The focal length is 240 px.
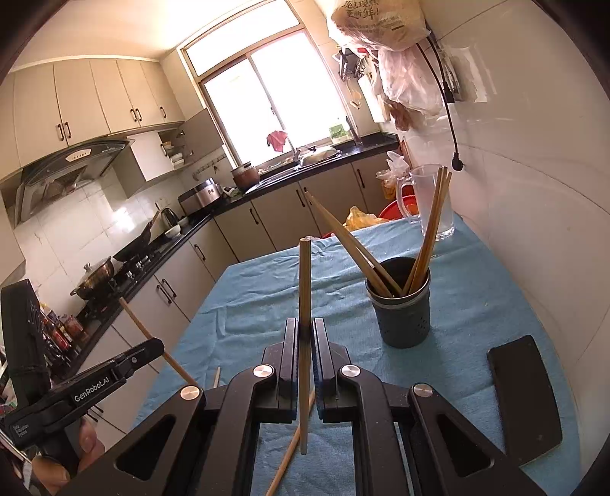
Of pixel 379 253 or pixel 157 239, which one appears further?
pixel 157 239

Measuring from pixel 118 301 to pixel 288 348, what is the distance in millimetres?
1173

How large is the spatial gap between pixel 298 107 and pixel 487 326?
206.9 centimetres

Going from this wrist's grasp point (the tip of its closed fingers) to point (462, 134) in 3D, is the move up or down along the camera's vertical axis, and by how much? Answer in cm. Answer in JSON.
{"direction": "up", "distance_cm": 38.8}

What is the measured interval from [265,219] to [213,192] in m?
0.480

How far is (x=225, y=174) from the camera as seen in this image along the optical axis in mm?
2034

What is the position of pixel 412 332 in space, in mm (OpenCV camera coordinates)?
(141, 87, 263)

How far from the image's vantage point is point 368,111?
1509 millimetres

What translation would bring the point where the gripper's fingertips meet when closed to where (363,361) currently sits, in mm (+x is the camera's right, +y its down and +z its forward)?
(86, 97, 165)

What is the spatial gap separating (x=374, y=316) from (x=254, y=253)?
1558mm

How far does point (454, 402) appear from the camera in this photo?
0.610 feet

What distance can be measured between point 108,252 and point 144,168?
0.668 meters

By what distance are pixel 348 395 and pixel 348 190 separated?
1.501 meters

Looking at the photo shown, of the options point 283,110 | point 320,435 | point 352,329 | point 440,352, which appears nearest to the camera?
point 320,435

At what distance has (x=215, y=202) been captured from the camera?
1741mm

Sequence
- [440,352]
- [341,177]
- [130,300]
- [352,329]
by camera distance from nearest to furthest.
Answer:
[440,352], [352,329], [130,300], [341,177]

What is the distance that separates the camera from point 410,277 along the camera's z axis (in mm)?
273

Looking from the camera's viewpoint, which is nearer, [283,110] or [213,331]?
[213,331]

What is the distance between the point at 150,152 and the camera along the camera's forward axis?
1.417 metres

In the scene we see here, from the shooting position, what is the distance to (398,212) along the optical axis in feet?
3.021

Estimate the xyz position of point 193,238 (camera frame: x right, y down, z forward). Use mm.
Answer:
(-719, -171, 1458)

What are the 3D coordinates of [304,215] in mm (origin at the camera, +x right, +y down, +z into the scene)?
(24, -335, 1591)

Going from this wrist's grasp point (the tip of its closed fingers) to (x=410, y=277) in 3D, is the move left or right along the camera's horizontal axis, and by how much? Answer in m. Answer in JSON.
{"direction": "right", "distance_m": 0.137}

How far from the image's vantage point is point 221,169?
201.6cm

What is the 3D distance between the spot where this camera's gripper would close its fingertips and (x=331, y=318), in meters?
0.269

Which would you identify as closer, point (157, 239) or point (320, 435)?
point (320, 435)

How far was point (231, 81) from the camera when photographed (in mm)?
1619
